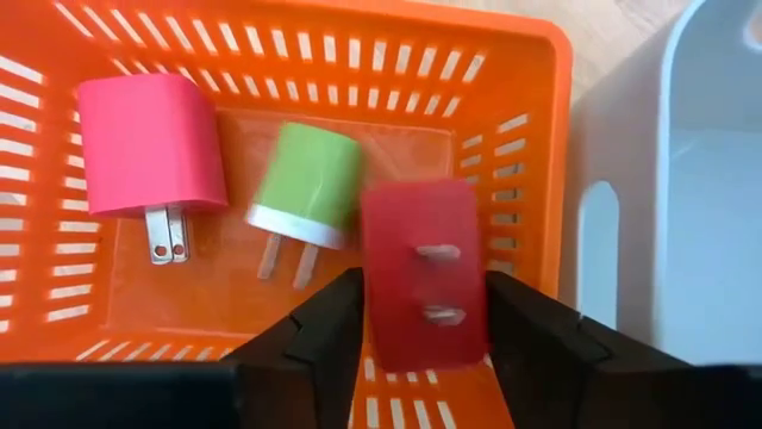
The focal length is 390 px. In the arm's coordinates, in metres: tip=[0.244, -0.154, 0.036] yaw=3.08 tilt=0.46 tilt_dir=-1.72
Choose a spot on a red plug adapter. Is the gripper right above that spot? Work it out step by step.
Red plug adapter: at (424, 286)
Where the gripper would land: (421, 282)
Error right in the picture ~ -0.002 m
Error up in the picture ~ 0.001 m
Picture right, in the arm's axes = (cos(yaw), sin(yaw)) = (cos(3.08), sin(3.08)) = (-0.998, 0.062)
Picture up, in the arm's axes = (-sin(yaw), cos(yaw)) = (-0.062, -0.998)
Move = error right * picture right + error up * picture up = -0.002 * (-0.998, 0.062) + 0.001 * (-0.062, -0.998) = (0.002, -0.001) m
New position = tip + move = (0.244, -0.154) + (0.002, -0.001) = (0.246, -0.155) m
Distance to move = sqrt(0.002**2 + (-0.001)**2) = 0.002 m
Lined up (within 0.02 m)? 0.002 < 0.02, so yes
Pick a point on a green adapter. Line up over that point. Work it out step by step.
Green adapter: at (307, 185)
Where the gripper would land: (421, 282)
Error right in the picture ~ -0.033 m
Error up in the picture ~ 0.029 m
Picture right, in the arm's axes = (cos(yaw), sin(yaw)) = (cos(3.08), sin(3.08)) = (-0.998, 0.062)
Picture up, in the arm's axes = (-sin(yaw), cos(yaw)) = (-0.062, -0.998)
Move = error right * picture right + error up * picture up = -0.033 * (-0.998, 0.062) + 0.029 * (-0.062, -0.998) = (0.031, -0.031) m
New position = tip + move = (0.244, -0.154) + (0.031, -0.031) = (0.275, -0.185) m
Distance to move = sqrt(0.031**2 + (-0.031)**2) = 0.044 m
Lined up before the move (within 0.02 m)? 0.044 >= 0.02, so no
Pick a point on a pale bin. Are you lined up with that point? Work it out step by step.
Pale bin: at (703, 179)
Where the gripper would land: (421, 282)
Error right in the picture ~ 0.126 m
Error up in the picture ~ 0.041 m
Picture right, in the arm's axes = (cos(yaw), sin(yaw)) = (cos(3.08), sin(3.08)) = (-0.998, 0.062)
Picture up, in the arm's axes = (-sin(yaw), cos(yaw)) = (-0.062, -0.998)
Move = error right * picture right + error up * picture up = 0.126 * (-0.998, 0.062) + 0.041 * (-0.062, -0.998) = (-0.128, -0.033) m
New position = tip + move = (0.244, -0.154) + (-0.128, -0.033) = (0.116, -0.187) m
Distance to move = sqrt((-0.128)**2 + (-0.033)**2) = 0.132 m
Lined up (within 0.02 m)? 0.132 >= 0.02, so no
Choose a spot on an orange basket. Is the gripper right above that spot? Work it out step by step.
Orange basket: at (523, 97)
Where the gripper would land: (421, 282)
Error right in the picture ~ 0.028 m
Error up in the picture ~ 0.053 m
Picture right, in the arm's axes = (cos(yaw), sin(yaw)) = (cos(3.08), sin(3.08)) = (-0.998, 0.062)
Picture up, in the arm's axes = (-sin(yaw), cos(yaw)) = (-0.062, -0.998)
Move = error right * picture right + error up * picture up = 0.028 * (-0.998, 0.062) + 0.053 * (-0.062, -0.998) = (-0.031, -0.051) m
New position = tip + move = (0.244, -0.154) + (-0.031, -0.051) = (0.213, -0.205) m
Distance to move = sqrt((-0.031)**2 + (-0.051)**2) = 0.060 m
Lined up (within 0.02 m)? 0.060 >= 0.02, so no
